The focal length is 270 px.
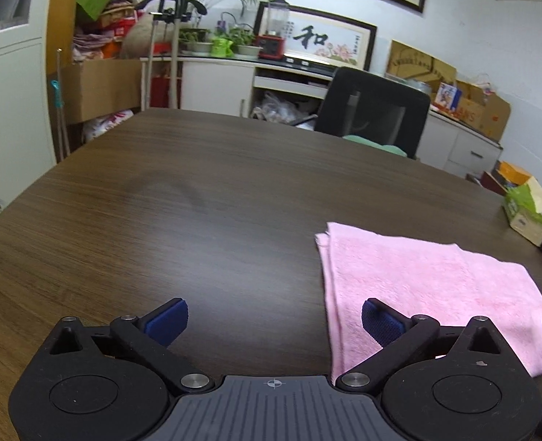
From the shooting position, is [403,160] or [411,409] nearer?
[411,409]

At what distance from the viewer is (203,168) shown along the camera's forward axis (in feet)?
1.113

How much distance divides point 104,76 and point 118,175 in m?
1.268

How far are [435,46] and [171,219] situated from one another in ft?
7.350

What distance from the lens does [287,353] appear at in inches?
6.39

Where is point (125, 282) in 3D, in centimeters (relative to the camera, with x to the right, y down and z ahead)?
(-11.1, 4.6, 18.4)

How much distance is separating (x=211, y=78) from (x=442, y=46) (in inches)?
67.53

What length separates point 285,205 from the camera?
0.985ft

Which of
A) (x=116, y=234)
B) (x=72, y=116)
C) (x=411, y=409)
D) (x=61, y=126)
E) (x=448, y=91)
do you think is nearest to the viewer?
(x=411, y=409)

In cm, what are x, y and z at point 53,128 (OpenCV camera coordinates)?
(-100.4, -44.6, 91.2)

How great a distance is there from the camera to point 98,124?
1226 millimetres

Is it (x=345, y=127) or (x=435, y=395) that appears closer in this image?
(x=435, y=395)

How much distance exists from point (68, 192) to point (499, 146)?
2.081 m

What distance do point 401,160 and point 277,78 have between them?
1.116 meters

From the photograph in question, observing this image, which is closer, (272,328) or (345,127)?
(272,328)

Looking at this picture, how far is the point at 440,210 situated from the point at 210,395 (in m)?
0.435

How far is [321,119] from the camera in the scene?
3.688 feet

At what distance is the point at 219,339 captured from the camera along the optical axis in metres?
0.163

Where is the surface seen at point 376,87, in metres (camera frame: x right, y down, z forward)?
(0.433, -0.557, 0.980)

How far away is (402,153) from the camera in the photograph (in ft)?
3.158

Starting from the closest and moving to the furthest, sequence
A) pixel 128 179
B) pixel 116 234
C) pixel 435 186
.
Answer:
pixel 116 234
pixel 128 179
pixel 435 186

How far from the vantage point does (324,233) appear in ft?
0.891

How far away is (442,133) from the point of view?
135.5 cm
